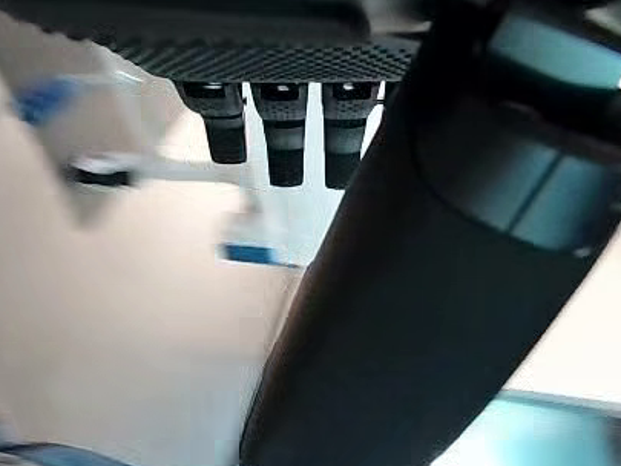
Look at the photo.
Can you tell if the point at (374, 143) is closer to the camera than the point at (281, 126)?
Yes
Tell me how far into the scene the point at (308, 396) sits, measured from the camera. Measure in cm.
The point at (308, 396) lies at roughly 7.1 centimeters from the camera.
What is the depth separation between the point at (252, 31) and the point at (212, 66), the farther of the two? Measure in cm.
Depth-wise, the point at (212, 66) exceeds the point at (252, 31) by 3.3 centimeters.
